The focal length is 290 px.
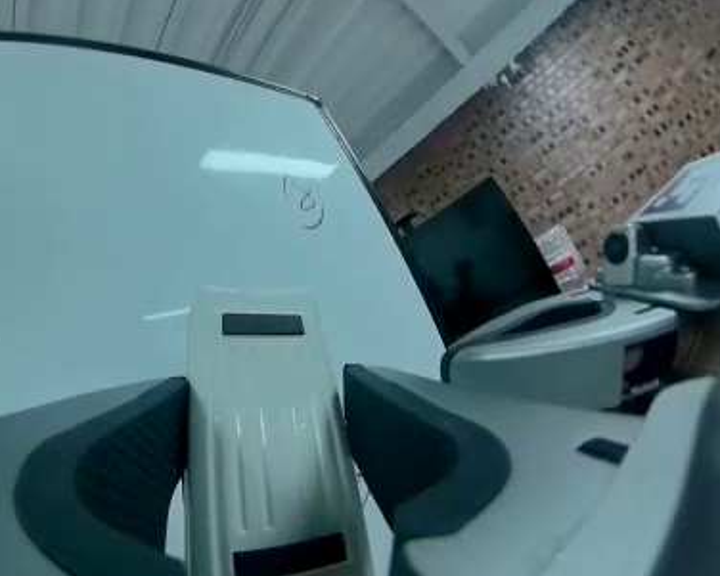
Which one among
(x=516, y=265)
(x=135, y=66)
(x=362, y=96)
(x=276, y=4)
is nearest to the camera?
(x=135, y=66)

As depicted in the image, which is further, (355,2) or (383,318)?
(355,2)

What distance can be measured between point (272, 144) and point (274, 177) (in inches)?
2.14

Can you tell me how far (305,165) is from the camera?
1.064 feet

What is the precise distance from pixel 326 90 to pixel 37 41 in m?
2.020

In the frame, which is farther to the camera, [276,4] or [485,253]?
[485,253]

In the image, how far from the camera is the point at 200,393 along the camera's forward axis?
0.076m

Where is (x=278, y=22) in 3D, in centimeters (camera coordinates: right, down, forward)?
(-31.0, -133.1, 104.5)

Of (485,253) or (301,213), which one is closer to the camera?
(301,213)

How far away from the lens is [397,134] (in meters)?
2.381

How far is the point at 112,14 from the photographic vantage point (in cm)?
54.9

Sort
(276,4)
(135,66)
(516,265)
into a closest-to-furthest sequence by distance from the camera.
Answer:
(135,66) < (276,4) < (516,265)

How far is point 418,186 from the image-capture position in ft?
7.984

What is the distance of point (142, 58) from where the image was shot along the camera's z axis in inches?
7.41

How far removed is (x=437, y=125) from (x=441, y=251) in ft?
3.856

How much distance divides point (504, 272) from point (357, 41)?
1596 mm

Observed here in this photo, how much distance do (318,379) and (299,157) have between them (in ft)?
0.979

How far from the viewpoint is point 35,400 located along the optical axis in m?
0.083

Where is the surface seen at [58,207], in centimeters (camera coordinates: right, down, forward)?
(-18.6, -4.5, 11.1)

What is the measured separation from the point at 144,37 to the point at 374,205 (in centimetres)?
140.2

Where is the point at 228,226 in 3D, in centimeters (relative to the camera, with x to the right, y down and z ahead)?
(-10.4, -4.9, 21.2)

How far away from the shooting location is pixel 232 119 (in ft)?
0.857

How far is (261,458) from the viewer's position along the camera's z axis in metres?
0.074
